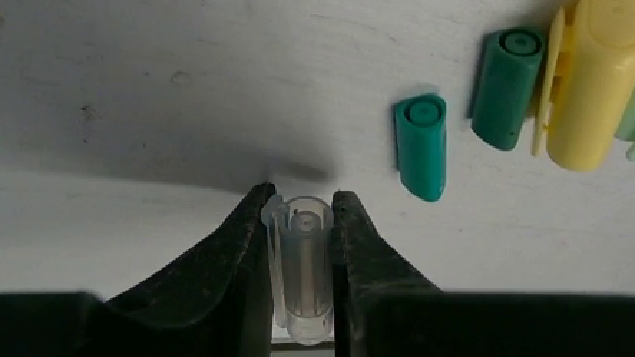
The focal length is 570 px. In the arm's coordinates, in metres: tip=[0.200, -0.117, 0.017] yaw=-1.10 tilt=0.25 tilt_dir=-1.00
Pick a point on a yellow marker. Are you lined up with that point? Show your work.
Yellow marker: pixel (598, 36)
Going straight down, the gripper lands at: (302, 183)
Gap right in the image ~ 0.058 m
Gap up in the image ~ 0.054 m
Image right, in the arm's axes = (cos(yaw), sin(yaw)) = (cos(-1.10), sin(-1.10)) = (0.454, -0.891)
Image up, in the arm's axes = (-sin(yaw), cos(yaw)) = (0.891, 0.454)
Move = gap right * image right + gap up * image up = 0.058 * (0.454, -0.891) + 0.054 * (0.891, 0.454) = (0.074, -0.027) m
Target = tip + move = (0.200, -0.117) + (0.074, -0.027) = (0.274, -0.144) m
Distance to move = sqrt(0.074**2 + (-0.027)**2) = 0.079 m
Lined up (within 0.02 m)? 0.079 >= 0.02, so no
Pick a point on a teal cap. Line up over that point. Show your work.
Teal cap: pixel (419, 115)
Going straight down, the gripper lands at: (302, 183)
Gap right in the image ~ 0.027 m
Gap up in the image ~ 0.028 m
Image right, in the arm's axes = (cos(yaw), sin(yaw)) = (cos(-1.10), sin(-1.10)) = (0.454, -0.891)
Image up, in the arm's axes = (-sin(yaw), cos(yaw)) = (0.891, 0.454)
Move = gap right * image right + gap up * image up = 0.027 * (0.454, -0.891) + 0.028 * (0.891, 0.454) = (0.037, -0.011) m
Target = tip + move = (0.200, -0.117) + (0.037, -0.011) = (0.237, -0.128) m
Distance to move = sqrt(0.037**2 + (-0.011)**2) = 0.039 m
Lined up before the move (within 0.02 m)? 0.039 >= 0.02, so no
